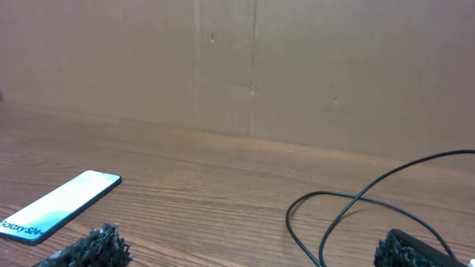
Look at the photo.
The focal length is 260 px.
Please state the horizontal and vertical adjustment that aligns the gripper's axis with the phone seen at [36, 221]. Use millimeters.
Aligning the claw with the phone seen at [36, 221] in the gripper's own frame takes 297 mm left and 168 mm down.

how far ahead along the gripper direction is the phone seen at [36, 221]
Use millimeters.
Along where the gripper points, the separation between its tips and the phone seen at [36, 221] is 201 mm.

